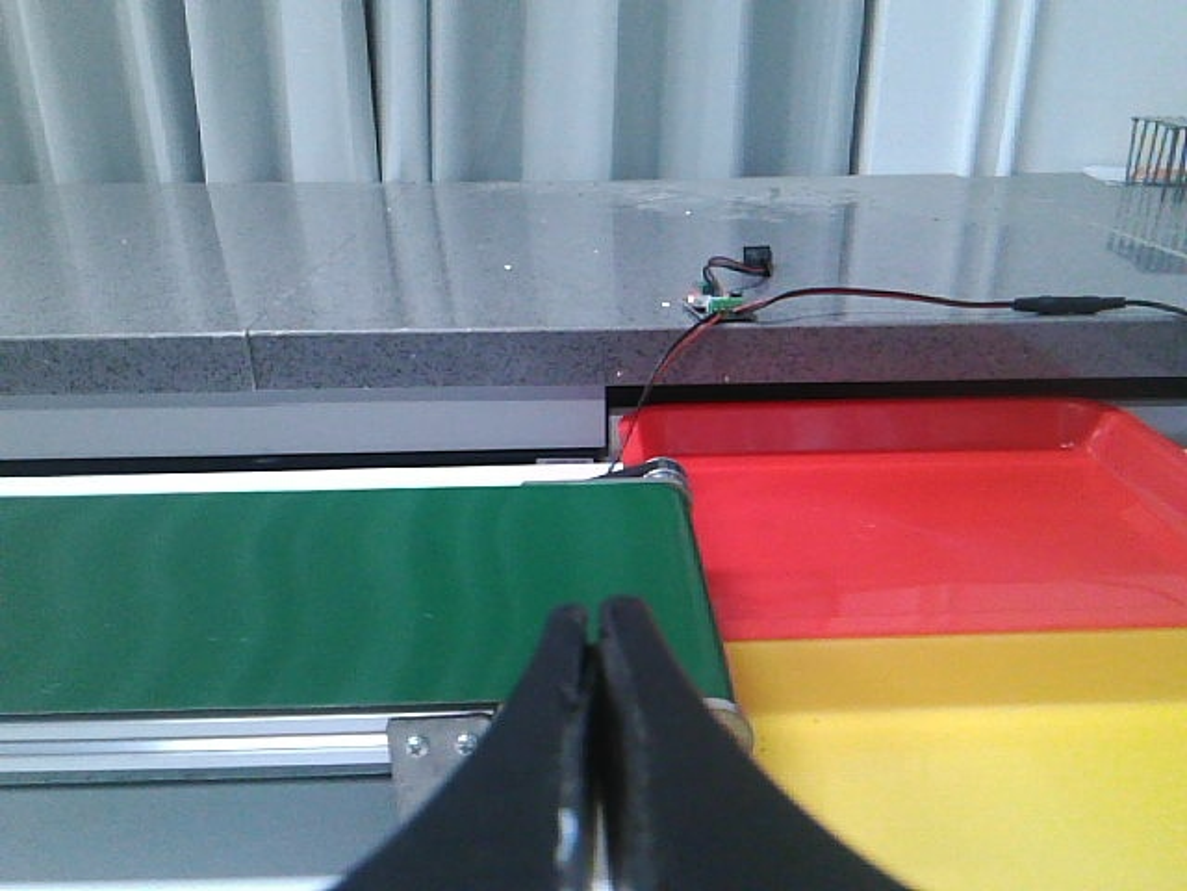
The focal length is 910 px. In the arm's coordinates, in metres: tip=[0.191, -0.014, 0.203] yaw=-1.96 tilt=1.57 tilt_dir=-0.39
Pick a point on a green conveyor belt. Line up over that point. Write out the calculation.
Green conveyor belt: at (253, 602)
Spot straight below the gripper: below the image
Error right in the image: about -0.135 m
Error up in the image: about 0.202 m
Image right, in the arm's axes = (cos(yaw), sin(yaw)) = (cos(-1.96), sin(-1.96)) = (-0.379, -0.925)
Image up, in the arm's axes = (-sin(yaw), cos(yaw)) = (0.925, -0.379)
Move = error right * image right + error up * image up = -0.135 * (-0.379, -0.925) + 0.202 * (0.925, -0.379) = (0.238, 0.048) m
New position = tip + move = (0.191, -0.014) + (0.238, 0.048) = (0.429, 0.034) m
Length of the move = sqrt(0.238^2 + 0.048^2) = 0.243 m
Lined up before moving (within 0.02 m)? 0.243 >= 0.02, so no
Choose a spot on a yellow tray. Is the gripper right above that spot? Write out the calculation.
Yellow tray: at (1015, 761)
Spot straight below the gripper: below the image
Error right in the image: about 0.155 m
Error up in the image: about 0.192 m
Image right, in the arm's axes = (cos(yaw), sin(yaw)) = (cos(-1.96), sin(-1.96)) = (-0.379, -0.925)
Image up, in the arm's axes = (-sin(yaw), cos(yaw)) = (0.925, -0.379)
Move = error right * image right + error up * image up = 0.155 * (-0.379, -0.925) + 0.192 * (0.925, -0.379) = (0.119, -0.216) m
New position = tip + move = (0.191, -0.014) + (0.119, -0.216) = (0.310, -0.230) m
Length of the move = sqrt(0.119^2 + (-0.216)^2) = 0.247 m
Lined up (within 0.02 m)? 0.247 >= 0.02, so no
